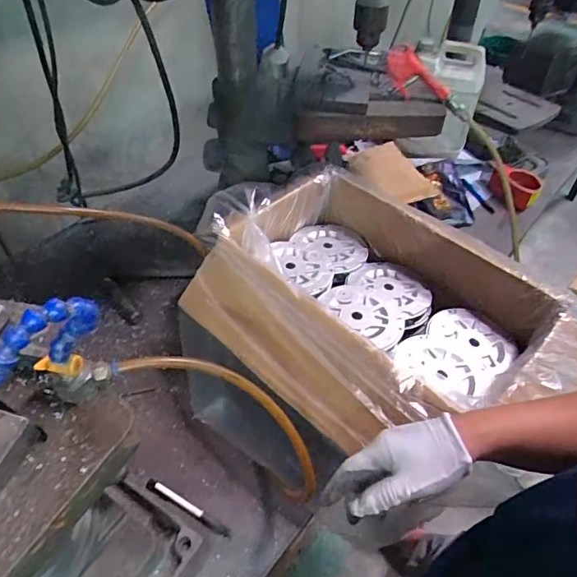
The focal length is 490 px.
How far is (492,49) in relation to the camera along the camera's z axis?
190.2cm

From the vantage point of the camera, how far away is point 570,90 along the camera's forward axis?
1.716 meters

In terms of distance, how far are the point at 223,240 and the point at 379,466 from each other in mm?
408

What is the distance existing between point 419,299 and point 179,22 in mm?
828

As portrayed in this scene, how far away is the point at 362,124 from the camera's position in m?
0.806

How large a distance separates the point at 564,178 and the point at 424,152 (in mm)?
717

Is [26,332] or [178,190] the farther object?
[178,190]

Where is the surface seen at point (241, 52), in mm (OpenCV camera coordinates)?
(-83, -416, 854)

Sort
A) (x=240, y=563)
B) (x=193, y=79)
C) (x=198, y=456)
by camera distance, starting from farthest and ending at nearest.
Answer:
(x=193, y=79) > (x=198, y=456) > (x=240, y=563)

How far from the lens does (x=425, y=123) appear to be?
81.2cm

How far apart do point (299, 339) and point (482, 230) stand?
25.61 inches

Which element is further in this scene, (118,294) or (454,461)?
(118,294)

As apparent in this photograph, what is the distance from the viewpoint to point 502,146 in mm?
1548

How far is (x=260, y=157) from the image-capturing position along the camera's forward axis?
3.308 ft

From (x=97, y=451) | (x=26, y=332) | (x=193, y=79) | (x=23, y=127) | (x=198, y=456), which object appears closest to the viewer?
(x=26, y=332)

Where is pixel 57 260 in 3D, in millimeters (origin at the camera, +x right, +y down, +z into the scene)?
(-484, -60, 1029)

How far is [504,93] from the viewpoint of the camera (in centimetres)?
145.4

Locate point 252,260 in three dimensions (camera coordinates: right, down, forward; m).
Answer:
(-0.051, -0.040, 0.701)

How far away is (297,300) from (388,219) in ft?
0.938

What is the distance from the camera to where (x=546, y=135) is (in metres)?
1.584

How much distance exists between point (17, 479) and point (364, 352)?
37.5 centimetres

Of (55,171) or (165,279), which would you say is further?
(55,171)

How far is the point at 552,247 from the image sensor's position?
1903 mm
